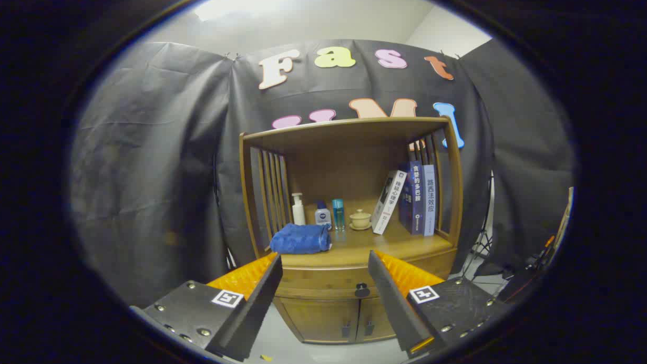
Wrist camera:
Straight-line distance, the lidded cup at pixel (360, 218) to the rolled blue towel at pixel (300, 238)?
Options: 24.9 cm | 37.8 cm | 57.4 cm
24.9 cm
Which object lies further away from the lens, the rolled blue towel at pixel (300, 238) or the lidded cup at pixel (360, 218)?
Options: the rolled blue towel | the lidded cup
the lidded cup
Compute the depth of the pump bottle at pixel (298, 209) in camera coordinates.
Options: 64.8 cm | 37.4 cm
64.8 cm
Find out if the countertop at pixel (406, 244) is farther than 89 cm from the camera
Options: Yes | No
No
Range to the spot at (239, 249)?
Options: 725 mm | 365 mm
725 mm
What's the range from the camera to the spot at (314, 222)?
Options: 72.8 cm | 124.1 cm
72.8 cm
